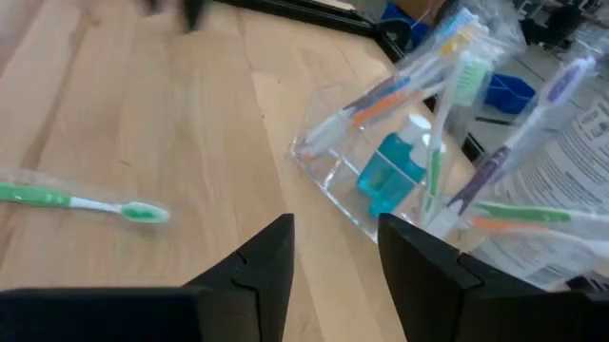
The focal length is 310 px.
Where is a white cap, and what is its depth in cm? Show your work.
Position in the image: (417, 126)
Edge pixels: (402, 140), (424, 117)
Size in pixels = √((424 − 402)² + (140 − 117)²) = 32 px
Real size ≈ 2.6 cm
Distance = focal length × real size ÷ size in pixels = 310 × 2.6 ÷ 32 = 25.2 cm
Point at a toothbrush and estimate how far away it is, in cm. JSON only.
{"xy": [143, 213], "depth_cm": 22.5}
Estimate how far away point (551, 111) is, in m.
0.199
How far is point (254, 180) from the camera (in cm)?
28.5
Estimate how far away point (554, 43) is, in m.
4.168
